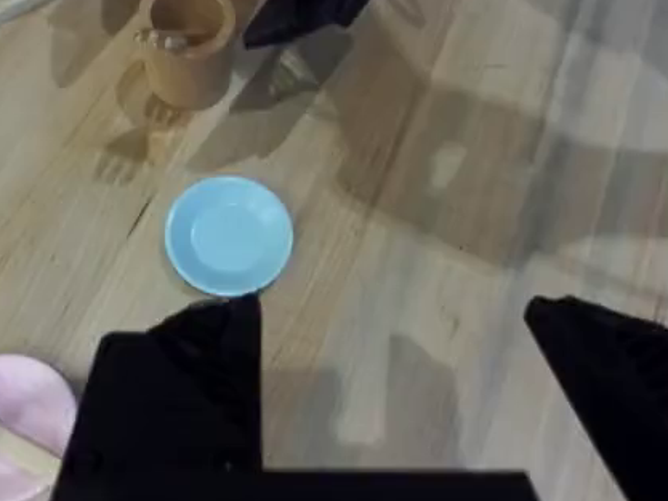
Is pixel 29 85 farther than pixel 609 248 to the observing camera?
No

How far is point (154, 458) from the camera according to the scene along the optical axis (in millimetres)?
101

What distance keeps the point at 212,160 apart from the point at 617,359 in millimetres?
290

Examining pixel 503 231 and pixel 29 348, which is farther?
pixel 503 231

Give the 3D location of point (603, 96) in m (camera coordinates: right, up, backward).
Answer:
(0.200, 0.115, -0.469)

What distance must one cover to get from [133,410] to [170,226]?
249 millimetres

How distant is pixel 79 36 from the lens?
39.1 cm

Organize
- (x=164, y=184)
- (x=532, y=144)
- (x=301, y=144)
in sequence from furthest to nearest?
(x=532, y=144)
(x=301, y=144)
(x=164, y=184)

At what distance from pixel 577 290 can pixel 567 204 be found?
0.063 metres

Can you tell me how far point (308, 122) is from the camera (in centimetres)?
40.8

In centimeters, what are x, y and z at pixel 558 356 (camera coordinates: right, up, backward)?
(6.1, -2.9, -16.7)

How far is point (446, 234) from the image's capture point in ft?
1.319

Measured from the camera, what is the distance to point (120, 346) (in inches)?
5.09

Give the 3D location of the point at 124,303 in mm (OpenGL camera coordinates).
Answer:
(-126, -32, -338)

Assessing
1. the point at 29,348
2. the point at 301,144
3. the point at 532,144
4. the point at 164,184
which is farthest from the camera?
the point at 532,144

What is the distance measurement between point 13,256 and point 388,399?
0.794 ft

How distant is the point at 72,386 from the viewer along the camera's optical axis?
0.316m

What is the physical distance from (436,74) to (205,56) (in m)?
0.180

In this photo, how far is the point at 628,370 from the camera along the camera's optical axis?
0.144m

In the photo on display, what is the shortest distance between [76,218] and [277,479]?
30.4 centimetres

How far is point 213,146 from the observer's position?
386 millimetres

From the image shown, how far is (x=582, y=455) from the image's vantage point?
0.372m

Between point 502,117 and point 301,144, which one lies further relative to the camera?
point 502,117
